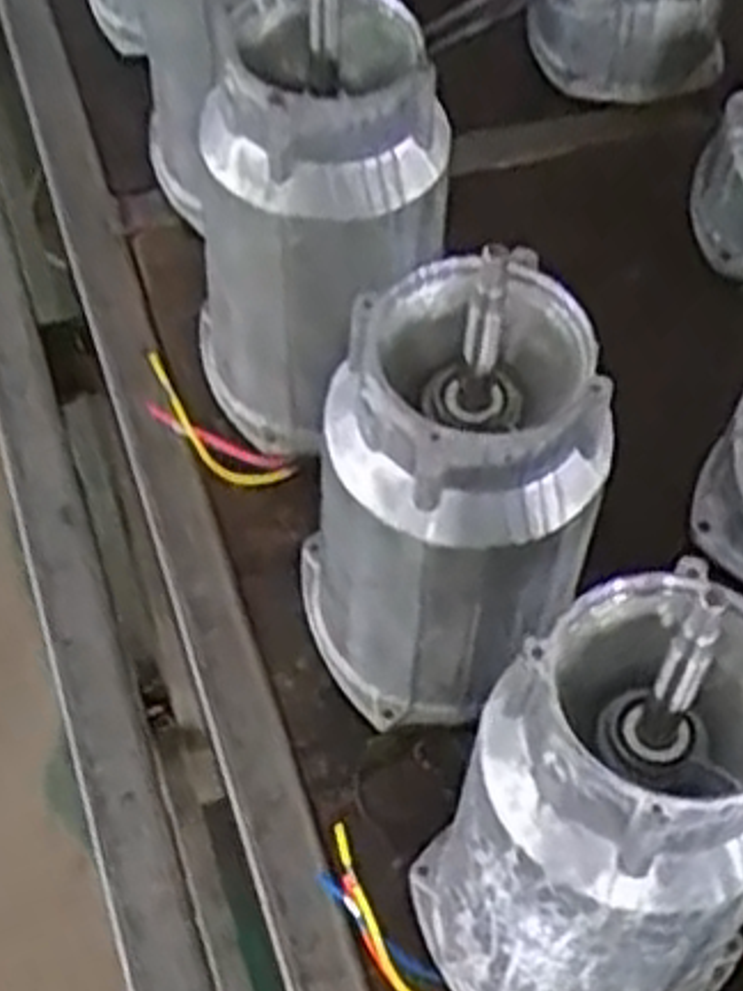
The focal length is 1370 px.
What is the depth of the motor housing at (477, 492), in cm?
60.7
